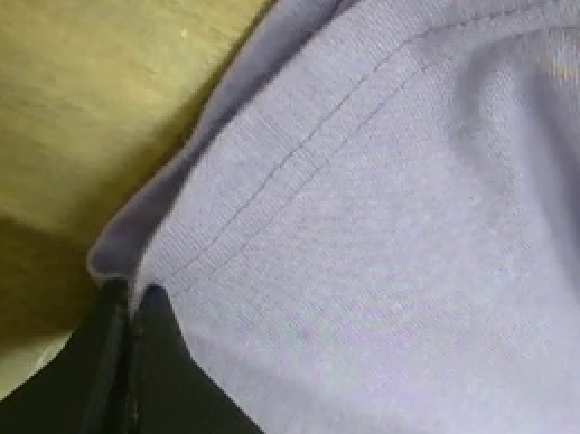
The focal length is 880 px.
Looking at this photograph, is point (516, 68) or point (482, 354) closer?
point (516, 68)

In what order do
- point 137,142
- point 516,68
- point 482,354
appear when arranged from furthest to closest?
point 482,354 → point 516,68 → point 137,142

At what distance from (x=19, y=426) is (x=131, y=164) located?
0.07 metres

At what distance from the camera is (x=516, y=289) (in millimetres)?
185

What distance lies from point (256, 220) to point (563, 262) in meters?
0.07

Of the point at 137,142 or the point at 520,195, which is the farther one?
the point at 520,195

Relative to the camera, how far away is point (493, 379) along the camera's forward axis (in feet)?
0.62

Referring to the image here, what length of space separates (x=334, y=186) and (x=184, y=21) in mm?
40

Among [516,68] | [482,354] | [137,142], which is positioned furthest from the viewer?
[482,354]

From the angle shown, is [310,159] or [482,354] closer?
[310,159]

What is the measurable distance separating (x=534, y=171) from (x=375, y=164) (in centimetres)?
3.6

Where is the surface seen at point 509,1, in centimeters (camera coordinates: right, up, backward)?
(3.8, 3.8, -16.1)

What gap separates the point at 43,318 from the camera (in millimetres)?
144

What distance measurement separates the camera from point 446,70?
161mm

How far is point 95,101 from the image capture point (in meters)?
0.14

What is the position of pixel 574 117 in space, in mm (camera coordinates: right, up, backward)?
(53, 19, -175)

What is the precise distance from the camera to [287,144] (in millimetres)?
151

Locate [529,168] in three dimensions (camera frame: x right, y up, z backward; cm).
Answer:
(4.5, 0.9, -17.5)

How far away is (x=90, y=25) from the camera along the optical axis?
0.435 feet

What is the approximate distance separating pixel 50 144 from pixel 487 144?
0.267 feet

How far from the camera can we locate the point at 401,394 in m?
0.18

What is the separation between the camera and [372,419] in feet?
0.59
